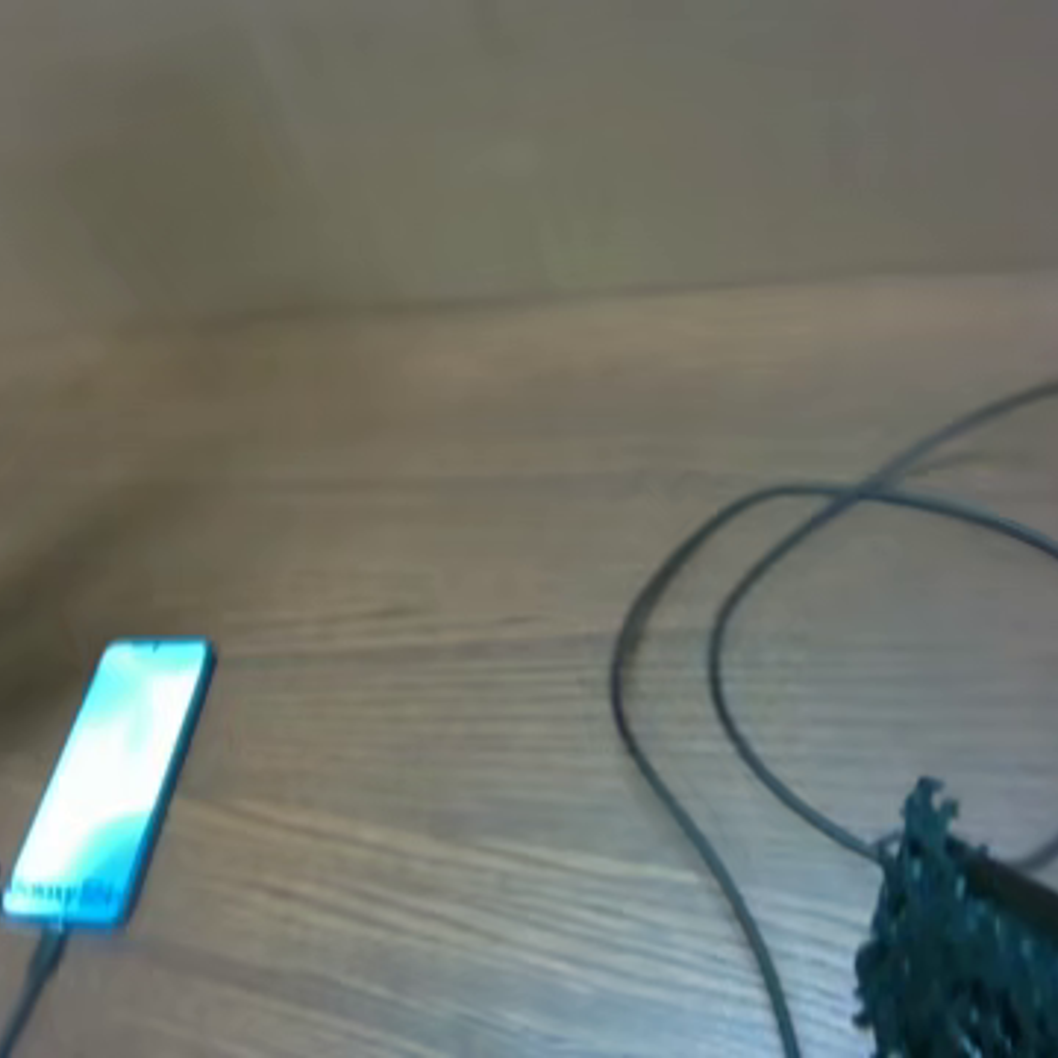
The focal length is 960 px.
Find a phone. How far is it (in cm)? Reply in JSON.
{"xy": [86, 853], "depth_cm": 48.5}
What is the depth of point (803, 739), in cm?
41.6
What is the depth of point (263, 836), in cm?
46.7
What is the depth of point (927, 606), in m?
0.43
